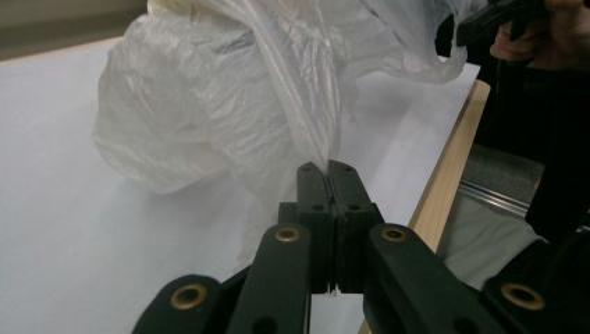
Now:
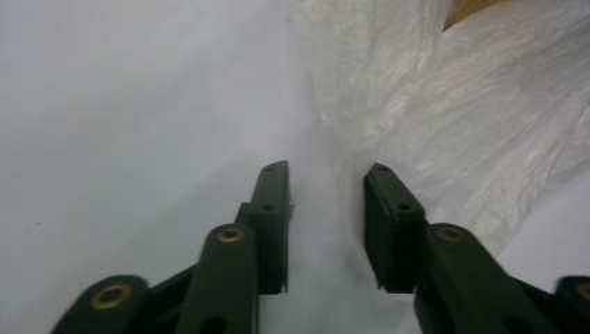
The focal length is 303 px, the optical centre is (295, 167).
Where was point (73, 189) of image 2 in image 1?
out of view
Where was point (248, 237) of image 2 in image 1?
on the gripper
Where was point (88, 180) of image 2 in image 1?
out of view
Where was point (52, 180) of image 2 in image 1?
out of view
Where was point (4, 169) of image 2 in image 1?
out of view
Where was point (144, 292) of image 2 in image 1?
on the gripper
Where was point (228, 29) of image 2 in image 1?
[59, 141]
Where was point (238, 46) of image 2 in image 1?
[62, 148]
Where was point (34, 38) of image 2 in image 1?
out of view
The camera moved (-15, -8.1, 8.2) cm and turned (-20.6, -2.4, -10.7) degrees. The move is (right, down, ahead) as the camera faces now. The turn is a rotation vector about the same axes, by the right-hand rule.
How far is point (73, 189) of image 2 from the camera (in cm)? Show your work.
In image 1: out of view, so can't triangulate
Depth: about 11.5 cm
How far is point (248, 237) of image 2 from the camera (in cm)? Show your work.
In image 1: it moves with the camera, so can't triangulate
Depth: about 6.9 cm
